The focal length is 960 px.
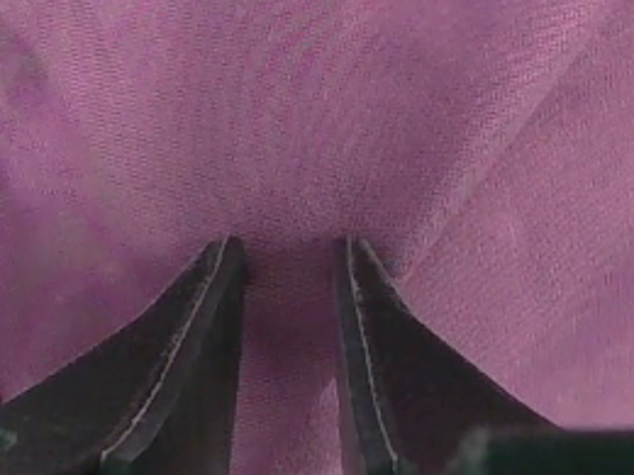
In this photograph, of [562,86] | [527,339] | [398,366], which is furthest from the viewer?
[527,339]

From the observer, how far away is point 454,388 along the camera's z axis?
88 mm

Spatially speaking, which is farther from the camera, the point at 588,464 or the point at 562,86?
the point at 562,86

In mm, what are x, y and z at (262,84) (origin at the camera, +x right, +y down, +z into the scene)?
(-8, -23, 138)

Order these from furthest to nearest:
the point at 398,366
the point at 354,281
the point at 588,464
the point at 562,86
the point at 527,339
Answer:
the point at 527,339 → the point at 562,86 → the point at 354,281 → the point at 398,366 → the point at 588,464

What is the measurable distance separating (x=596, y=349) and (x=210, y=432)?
0.083 meters

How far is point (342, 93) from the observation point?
0.138 meters

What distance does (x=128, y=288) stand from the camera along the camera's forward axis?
153 millimetres

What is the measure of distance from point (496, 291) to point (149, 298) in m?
0.056

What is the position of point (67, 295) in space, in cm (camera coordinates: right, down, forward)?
(-3.9, 0.9, 15.3)

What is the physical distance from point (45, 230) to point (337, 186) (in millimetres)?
46

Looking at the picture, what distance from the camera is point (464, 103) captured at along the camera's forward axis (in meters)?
0.139

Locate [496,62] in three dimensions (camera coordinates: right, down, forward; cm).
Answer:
(2.6, -2.5, 13.6)

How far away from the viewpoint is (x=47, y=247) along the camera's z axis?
14.9cm

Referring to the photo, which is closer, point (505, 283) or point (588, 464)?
point (588, 464)

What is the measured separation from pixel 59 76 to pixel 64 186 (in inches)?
0.68

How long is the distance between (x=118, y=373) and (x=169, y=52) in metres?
0.059

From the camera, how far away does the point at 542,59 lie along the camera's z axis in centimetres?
13.7

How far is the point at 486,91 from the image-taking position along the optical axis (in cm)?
13.8

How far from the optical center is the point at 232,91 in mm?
139

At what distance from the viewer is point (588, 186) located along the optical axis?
0.493 feet

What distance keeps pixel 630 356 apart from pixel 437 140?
55 mm

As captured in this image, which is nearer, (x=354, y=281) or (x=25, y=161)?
(x=354, y=281)
